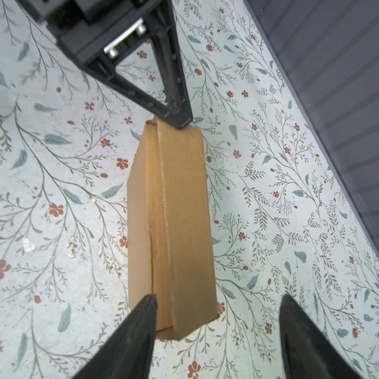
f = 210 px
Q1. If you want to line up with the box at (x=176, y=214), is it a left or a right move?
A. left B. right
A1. A

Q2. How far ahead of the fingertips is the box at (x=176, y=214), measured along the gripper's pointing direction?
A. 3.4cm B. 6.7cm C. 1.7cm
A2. B

